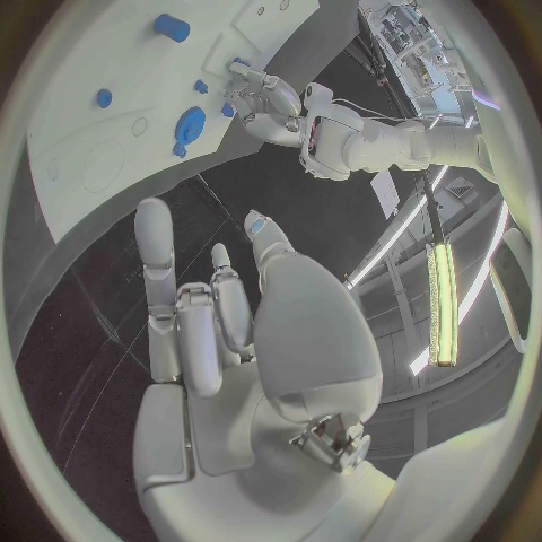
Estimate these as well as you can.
**Question:** Is distance camera to point 326,185 smaller than 650 millimeters?
**Answer:** nope

**Question:** point 378,411 vs point 128,259, which is further away
**Answer:** point 378,411

**Question:** At what distance from the camera does point 365,177 appear?
**Answer:** around 912 millimeters

**Question:** What's the distance to point 236,206 from the camera position?
**Answer:** around 1012 millimeters

**Question:** Please report the distance between the lens and point 207,121.
**Answer:** around 238 millimeters

